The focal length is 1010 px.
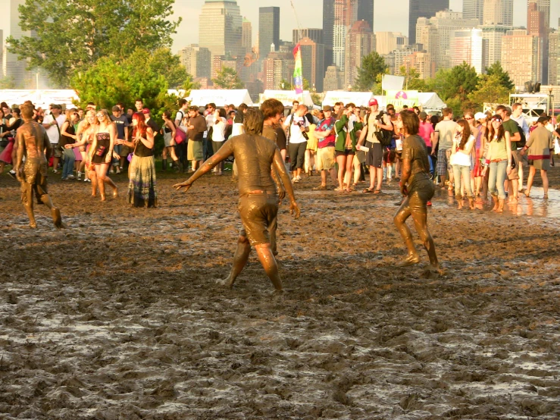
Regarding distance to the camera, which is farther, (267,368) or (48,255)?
(48,255)

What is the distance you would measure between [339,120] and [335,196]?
162 cm

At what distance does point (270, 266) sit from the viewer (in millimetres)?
8898

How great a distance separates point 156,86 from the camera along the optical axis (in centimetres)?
2930

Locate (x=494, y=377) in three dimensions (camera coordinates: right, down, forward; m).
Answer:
(1.32, 1.03, 6.21)

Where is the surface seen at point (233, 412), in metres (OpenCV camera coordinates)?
(-0.25, 1.09, 5.43)

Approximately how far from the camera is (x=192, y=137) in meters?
25.9

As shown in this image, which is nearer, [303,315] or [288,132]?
[303,315]

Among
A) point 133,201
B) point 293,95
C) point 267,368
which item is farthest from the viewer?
point 293,95

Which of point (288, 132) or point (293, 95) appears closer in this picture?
point (288, 132)

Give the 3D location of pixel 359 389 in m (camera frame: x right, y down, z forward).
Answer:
(0.47, 1.05, 5.93)

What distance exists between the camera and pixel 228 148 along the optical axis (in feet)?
29.5

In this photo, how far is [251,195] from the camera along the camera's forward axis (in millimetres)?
8961

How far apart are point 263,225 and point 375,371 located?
2.86 metres

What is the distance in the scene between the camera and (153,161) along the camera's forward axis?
1688cm

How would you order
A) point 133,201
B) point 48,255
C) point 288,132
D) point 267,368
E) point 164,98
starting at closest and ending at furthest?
point 267,368, point 48,255, point 133,201, point 288,132, point 164,98

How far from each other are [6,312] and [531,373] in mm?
4198

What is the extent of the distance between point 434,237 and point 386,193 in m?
6.81

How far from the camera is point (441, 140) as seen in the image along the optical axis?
66.9 feet

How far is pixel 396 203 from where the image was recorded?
1797 cm

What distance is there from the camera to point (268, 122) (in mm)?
10867

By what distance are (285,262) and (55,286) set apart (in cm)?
270

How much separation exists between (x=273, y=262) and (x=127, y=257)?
2.94 m
